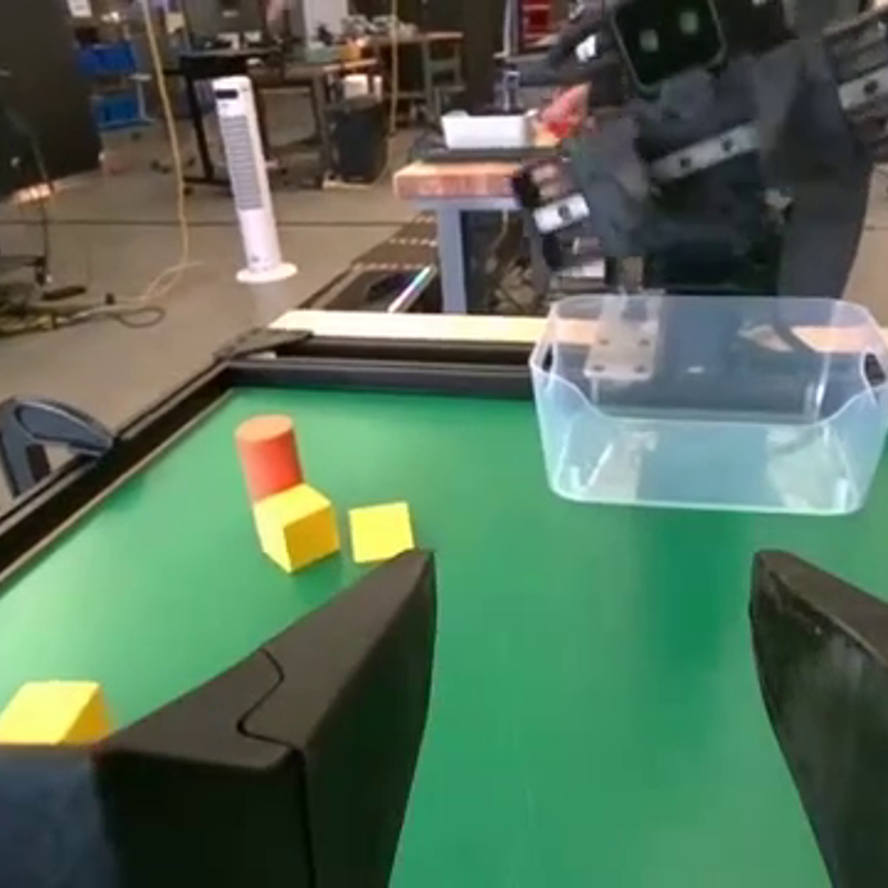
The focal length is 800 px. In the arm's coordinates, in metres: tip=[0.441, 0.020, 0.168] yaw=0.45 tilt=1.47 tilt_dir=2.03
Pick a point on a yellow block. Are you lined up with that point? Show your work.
Yellow block: pixel (55, 716)
Going straight down, the gripper lands: below the image
Offset right in the image ≈ -0.188 m
Offset up in the image ≈ 0.124 m
Image right, in the arm's axes = (cos(yaw), sin(yaw)) = (cos(0.45), sin(0.45)) = (0.900, 0.435)
Image up, in the arm's axes = (-sin(yaw), cos(yaw)) = (-0.435, 0.900)
Move = offset right × image right + offset up × image up = -0.188 × (0.900, 0.435) + 0.124 × (-0.435, 0.900) = (-0.223, 0.030) m
New position = tip + move = (0.441, 0.020) + (-0.223, 0.030) = (0.218, 0.050) m
Length of the move = √((-0.223)² + 0.030²) = 0.225 m
Lined up (within 0.02 m)? 0.225 ≥ 0.02, so no
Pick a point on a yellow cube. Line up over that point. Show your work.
Yellow cube: pixel (294, 519)
Going straight down, the gripper lands: below the image
Offset right in the image ≈ -0.134 m
Offset up in the image ≈ 0.253 m
Image right, in the arm's axes = (cos(yaw), sin(yaw)) = (cos(0.45), sin(0.45)) = (0.900, 0.435)
Image up, in the arm's axes = (-sin(yaw), cos(yaw)) = (-0.435, 0.900)
Move = offset right × image right + offset up × image up = -0.134 × (0.900, 0.435) + 0.253 × (-0.435, 0.900) = (-0.231, 0.169) m
New position = tip + move = (0.441, 0.020) + (-0.231, 0.169) = (0.210, 0.189) m
Length of the move = √((-0.231)² + 0.169²) = 0.286 m
Lined up before the move (within 0.02 m)? 0.286 ≥ 0.02, so no
